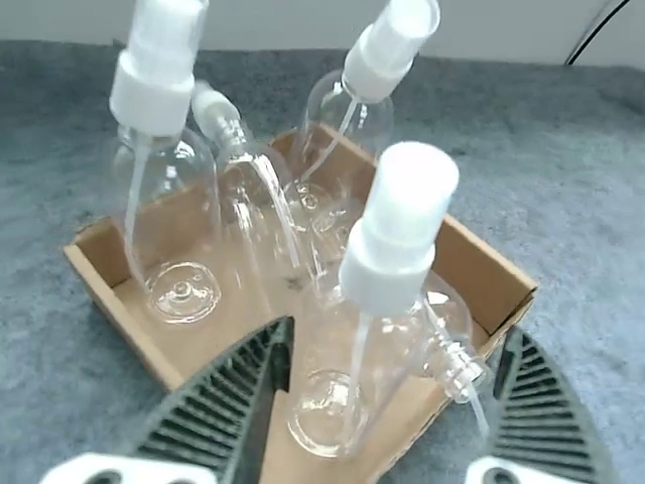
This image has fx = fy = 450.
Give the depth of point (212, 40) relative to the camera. 37.1 cm
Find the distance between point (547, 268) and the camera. 28.3 cm
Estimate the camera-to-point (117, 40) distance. 35.8 cm
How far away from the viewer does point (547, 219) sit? 31.1 cm
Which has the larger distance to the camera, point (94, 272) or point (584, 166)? point (584, 166)
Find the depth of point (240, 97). 34.2 cm
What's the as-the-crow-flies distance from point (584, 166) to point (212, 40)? 31.2 cm
